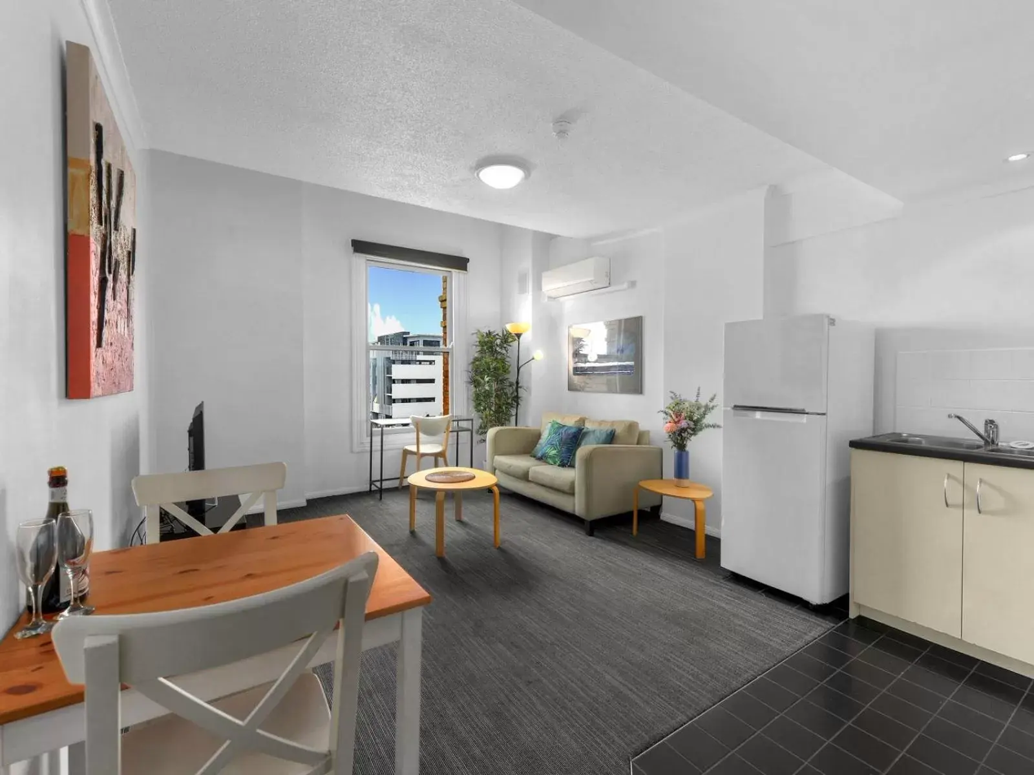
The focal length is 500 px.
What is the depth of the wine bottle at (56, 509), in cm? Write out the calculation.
Opposite edges: (67, 469), (44, 613)
True size ~ 29.4 cm
Size in the image = sqrt((67 - 44)**2 + (613 - 469)**2) = 146 px
Distance from the camera = focal length * true size / size in the image = 500 * 29.4 / 146 = 100.7 cm
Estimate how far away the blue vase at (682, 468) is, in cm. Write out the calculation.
Opposite edges: (681, 449), (681, 487)
True size ~ 28.1 cm
Size in the image = 487 - 449 = 38 px
Distance from the camera = focal length * true size / size in the image = 500 * 28.1 / 38 = 369.7 cm
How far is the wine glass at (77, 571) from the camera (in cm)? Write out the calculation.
Opposite edges: (74, 510), (75, 615)
True size ~ 21.2 cm
Size in the image = sqrt((75 - 74)**2 + (615 - 510)**2) = 105 px
Distance from the camera = focal length * true size / size in the image = 500 * 21.2 / 105 = 101.0 cm
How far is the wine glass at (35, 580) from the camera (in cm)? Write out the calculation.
Opposite edges: (36, 519), (36, 635)
True size ~ 22.0 cm
Size in the image = 635 - 519 = 116 px
Distance from the camera = focal length * true size / size in the image = 500 * 22.0 / 116 = 94.8 cm
